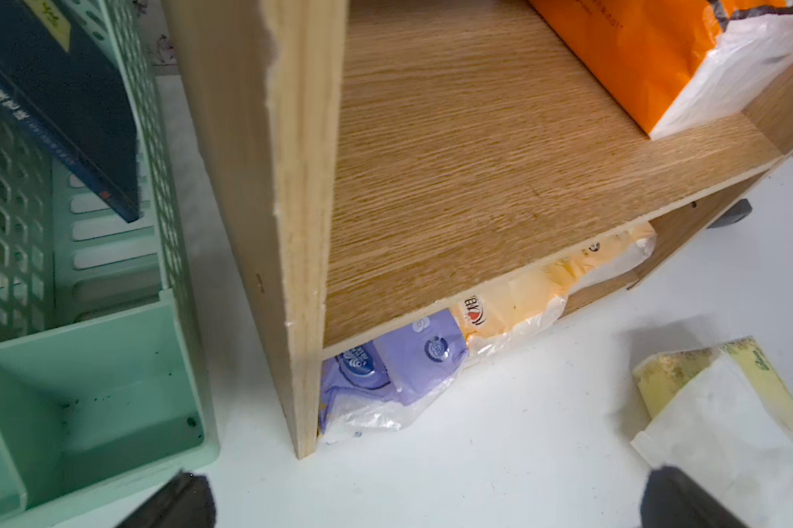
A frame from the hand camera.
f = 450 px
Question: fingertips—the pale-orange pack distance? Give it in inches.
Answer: Around 8.9 in

